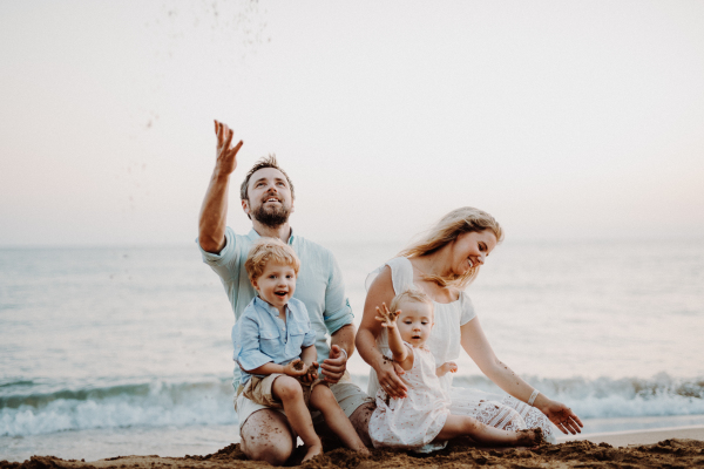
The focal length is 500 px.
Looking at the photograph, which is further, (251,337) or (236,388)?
(236,388)

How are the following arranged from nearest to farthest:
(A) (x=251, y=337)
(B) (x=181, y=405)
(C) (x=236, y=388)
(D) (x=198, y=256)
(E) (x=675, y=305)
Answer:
(A) (x=251, y=337) < (C) (x=236, y=388) < (B) (x=181, y=405) < (E) (x=675, y=305) < (D) (x=198, y=256)

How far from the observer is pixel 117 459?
333cm

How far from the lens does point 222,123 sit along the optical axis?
10.3ft

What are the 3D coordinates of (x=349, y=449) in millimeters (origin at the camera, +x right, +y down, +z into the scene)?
(-18, 1344, 3100)

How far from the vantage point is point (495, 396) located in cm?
392

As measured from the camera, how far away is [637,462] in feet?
9.73

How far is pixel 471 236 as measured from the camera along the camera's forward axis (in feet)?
12.2

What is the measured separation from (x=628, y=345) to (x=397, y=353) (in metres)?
8.49

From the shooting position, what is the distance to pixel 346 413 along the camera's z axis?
360 cm

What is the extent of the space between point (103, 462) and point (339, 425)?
1.48 meters

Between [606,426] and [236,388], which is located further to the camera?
[606,426]

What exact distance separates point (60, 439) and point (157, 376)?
8.50ft

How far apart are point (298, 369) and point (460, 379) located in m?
5.54

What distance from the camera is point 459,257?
3.71 meters

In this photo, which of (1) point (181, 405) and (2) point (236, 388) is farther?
(1) point (181, 405)

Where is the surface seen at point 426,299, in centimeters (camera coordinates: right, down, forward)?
(49, 43, 325)

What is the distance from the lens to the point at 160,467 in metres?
2.86

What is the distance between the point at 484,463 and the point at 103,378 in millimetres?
6731

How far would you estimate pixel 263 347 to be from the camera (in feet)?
10.5

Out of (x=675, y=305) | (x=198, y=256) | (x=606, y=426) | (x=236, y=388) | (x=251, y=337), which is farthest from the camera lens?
(x=198, y=256)

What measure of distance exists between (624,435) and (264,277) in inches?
168

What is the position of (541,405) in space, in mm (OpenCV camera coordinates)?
(1403, 1264, 3678)
